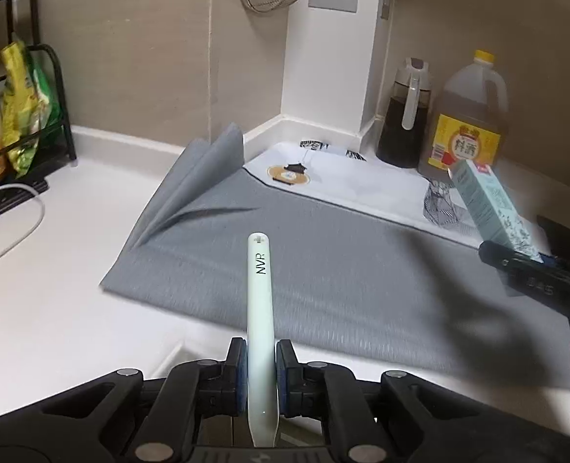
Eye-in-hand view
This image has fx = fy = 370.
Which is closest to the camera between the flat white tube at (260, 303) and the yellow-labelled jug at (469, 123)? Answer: It's the flat white tube.
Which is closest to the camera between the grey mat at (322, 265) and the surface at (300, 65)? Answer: It's the grey mat at (322, 265).
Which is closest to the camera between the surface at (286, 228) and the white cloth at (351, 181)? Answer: It's the surface at (286, 228).
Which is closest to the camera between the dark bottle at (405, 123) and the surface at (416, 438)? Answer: It's the surface at (416, 438).
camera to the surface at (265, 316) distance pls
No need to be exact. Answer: 16cm from the camera.
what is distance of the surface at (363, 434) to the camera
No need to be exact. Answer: That's 7cm.
